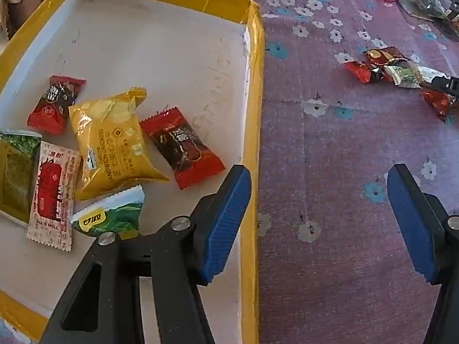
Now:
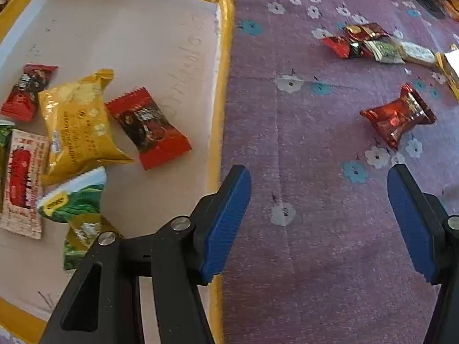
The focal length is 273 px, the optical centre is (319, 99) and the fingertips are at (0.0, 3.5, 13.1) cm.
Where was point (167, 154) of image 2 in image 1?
[202, 173]
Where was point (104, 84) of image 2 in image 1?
[138, 103]
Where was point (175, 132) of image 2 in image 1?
[208, 152]
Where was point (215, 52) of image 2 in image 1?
[244, 75]
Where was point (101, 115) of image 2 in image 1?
[138, 135]
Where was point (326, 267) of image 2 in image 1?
[348, 281]
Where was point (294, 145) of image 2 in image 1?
[320, 167]
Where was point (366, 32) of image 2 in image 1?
[386, 56]
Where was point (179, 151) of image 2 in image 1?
[213, 171]
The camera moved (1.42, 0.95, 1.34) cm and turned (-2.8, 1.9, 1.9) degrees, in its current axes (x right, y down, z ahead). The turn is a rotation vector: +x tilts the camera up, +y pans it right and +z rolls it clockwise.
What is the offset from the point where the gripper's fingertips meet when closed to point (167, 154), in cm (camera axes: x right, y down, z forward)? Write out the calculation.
Match in image 1: (202, 173)
Lens distortion: too large to triangulate
Depth ≈ 14.9 cm
Right of the camera ≈ -9.4 cm
Down from the camera ≈ 3.4 cm
Offset = (right, down, depth) − fingertips = (-9.4, 3.4, 14.9) − (0.0, 3.5, 13.1) = (-9.4, -0.1, 1.8) cm
Would closing now pinch that exact spot? no
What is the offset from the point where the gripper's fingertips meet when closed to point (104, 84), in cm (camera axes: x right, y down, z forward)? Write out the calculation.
Match in image 1: (138, 103)
Lens distortion: too large to triangulate
Depth ≈ 14.6 cm
Right of the camera ≈ -14.9 cm
Down from the camera ≈ -1.0 cm
Offset = (right, down, depth) − fingertips = (-14.9, -1.0, 14.6) − (0.0, 3.5, 13.1) = (-14.9, -4.5, 1.5) cm
Would closing now pinch that exact spot? no
